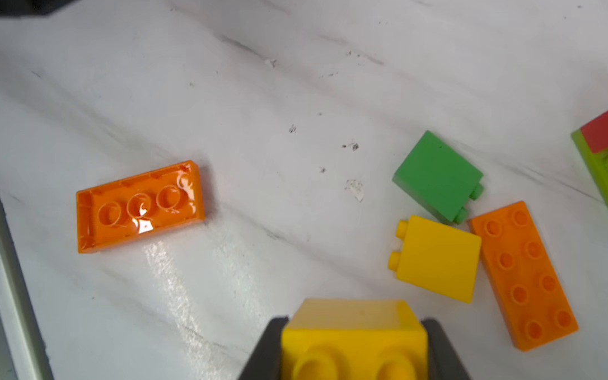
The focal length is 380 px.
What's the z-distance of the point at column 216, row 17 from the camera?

25.6 centimeters

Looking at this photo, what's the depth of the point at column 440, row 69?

22.9 centimeters

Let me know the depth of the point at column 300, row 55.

24.2 centimeters

